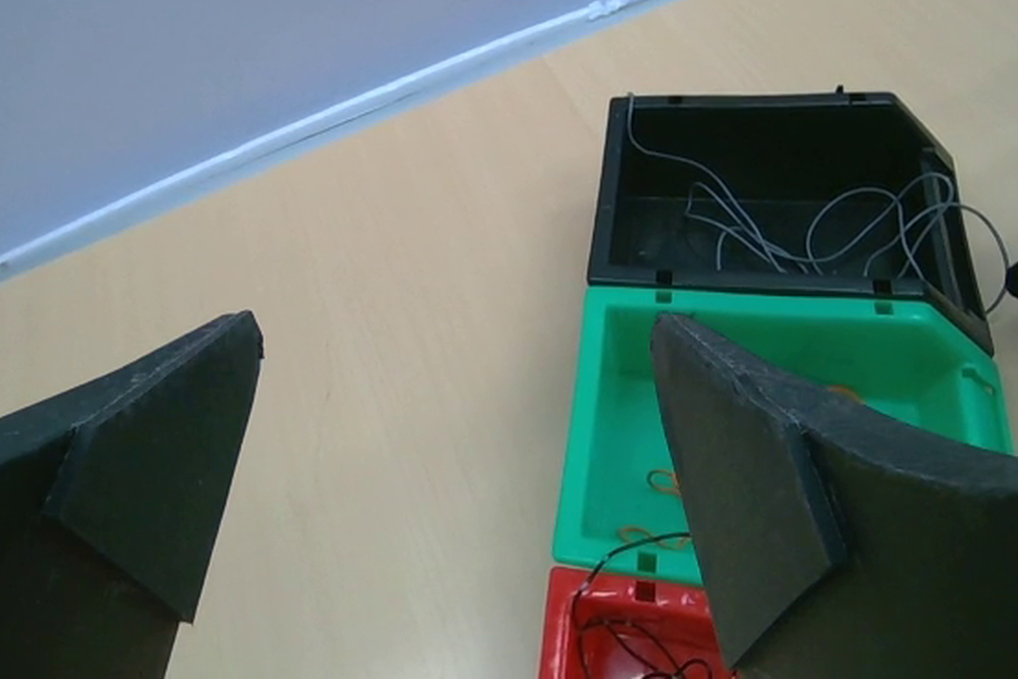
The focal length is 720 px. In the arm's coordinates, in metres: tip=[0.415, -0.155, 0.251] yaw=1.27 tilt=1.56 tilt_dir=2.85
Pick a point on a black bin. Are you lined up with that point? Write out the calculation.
Black bin: at (785, 153)
Spot straight below the gripper: (553, 543)
Gap right in the picture ≈ 0.136 m
Gap up in the picture ≈ 0.203 m
Picture right, in the arm's axes = (cos(yaw), sin(yaw)) = (cos(1.27), sin(1.27)) = (0.296, 0.955)
Picture up, in the arm's axes = (-sin(yaw), cos(yaw)) = (-0.955, 0.296)
Move = gap right × picture right + gap up × picture up = 0.136 × (0.296, 0.955) + 0.203 × (-0.955, 0.296) = (-0.154, 0.190) m
Goal = tip + move = (0.415, -0.155) + (-0.154, 0.190) = (0.261, 0.035) m
Distance to move = √((-0.154)² + 0.190²) = 0.245 m
Lined up (within 0.02 m)? 0.245 ≥ 0.02, so no
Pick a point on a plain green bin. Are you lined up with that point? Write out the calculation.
Plain green bin: at (895, 352)
Spot straight below the gripper: (553, 543)
Gap right in the picture ≈ 0.149 m
Gap up in the picture ≈ 0.074 m
Picture right, in the arm's axes = (cos(yaw), sin(yaw)) = (cos(1.27), sin(1.27)) = (0.296, 0.955)
Picture up, in the arm's axes = (-sin(yaw), cos(yaw)) = (-0.955, 0.296)
Move = gap right × picture right + gap up × picture up = 0.149 × (0.296, 0.955) + 0.074 × (-0.955, 0.296) = (-0.027, 0.164) m
Goal = tip + move = (0.415, -0.155) + (-0.027, 0.164) = (0.388, 0.009) m
Distance to move = √((-0.027)² + 0.164²) = 0.166 m
Lined up (within 0.02 m)? 0.166 ≥ 0.02, so no
